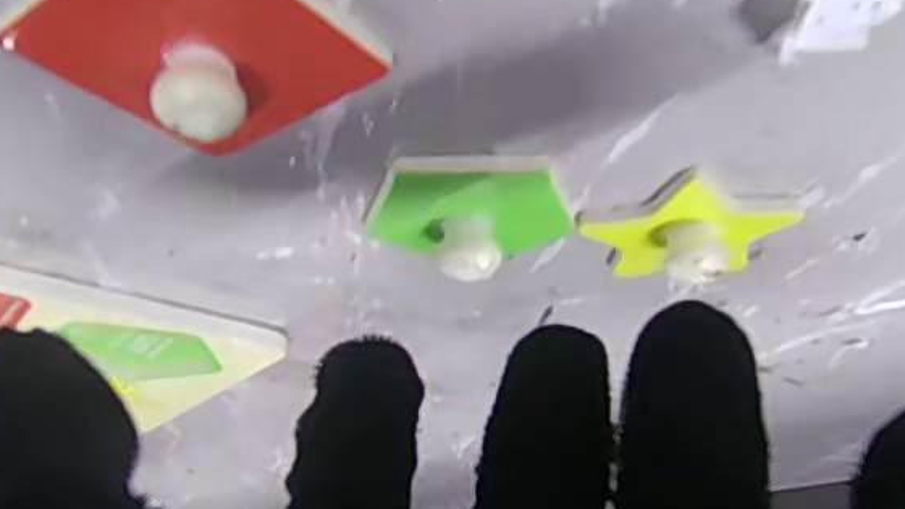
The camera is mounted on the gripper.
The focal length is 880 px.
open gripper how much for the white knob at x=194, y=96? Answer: 13 mm
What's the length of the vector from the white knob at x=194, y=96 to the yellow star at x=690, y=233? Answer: 107 mm
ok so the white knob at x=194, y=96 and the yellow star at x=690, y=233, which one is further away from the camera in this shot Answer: the yellow star
